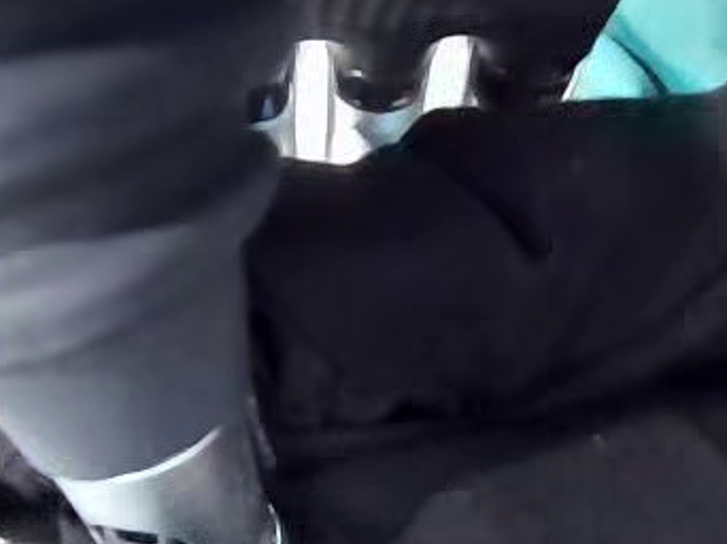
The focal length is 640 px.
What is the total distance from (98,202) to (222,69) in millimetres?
14

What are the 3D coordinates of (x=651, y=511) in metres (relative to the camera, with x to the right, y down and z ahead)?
(0.035, 0.030, 0.082)

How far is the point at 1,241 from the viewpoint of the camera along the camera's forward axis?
4.3cm

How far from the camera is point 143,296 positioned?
4.9 centimetres

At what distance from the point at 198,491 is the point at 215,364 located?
0.64 inches

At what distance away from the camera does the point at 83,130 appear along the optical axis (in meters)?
0.043

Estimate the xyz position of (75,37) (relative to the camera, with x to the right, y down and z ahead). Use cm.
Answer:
(-1.8, -1.5, 4.1)

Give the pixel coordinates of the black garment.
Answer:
(615, 485)

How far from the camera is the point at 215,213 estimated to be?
0.169 feet

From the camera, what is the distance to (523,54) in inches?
3.33

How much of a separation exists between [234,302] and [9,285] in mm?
19

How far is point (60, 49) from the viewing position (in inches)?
1.60

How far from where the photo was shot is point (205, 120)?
0.162 feet

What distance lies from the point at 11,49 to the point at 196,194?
0.052ft

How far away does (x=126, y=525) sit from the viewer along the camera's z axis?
6.2cm
